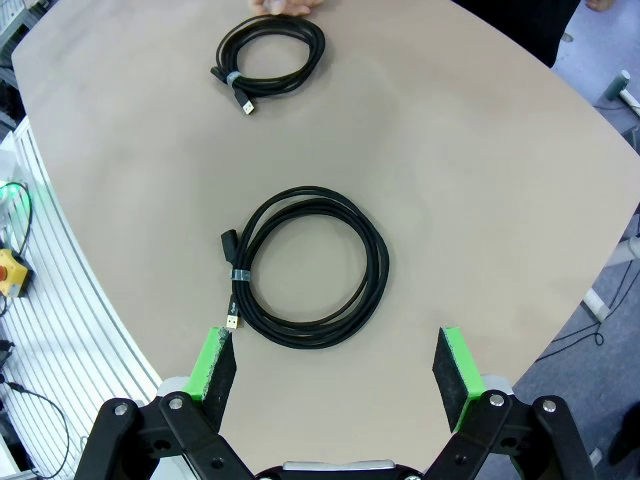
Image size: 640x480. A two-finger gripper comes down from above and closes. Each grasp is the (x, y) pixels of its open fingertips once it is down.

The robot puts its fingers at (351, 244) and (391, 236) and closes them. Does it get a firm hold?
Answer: Yes

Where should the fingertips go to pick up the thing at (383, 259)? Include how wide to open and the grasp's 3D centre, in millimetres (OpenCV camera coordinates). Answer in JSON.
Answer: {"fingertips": [[220, 280], [270, 280]], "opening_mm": 54, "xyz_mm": [-78, 31, 362]}

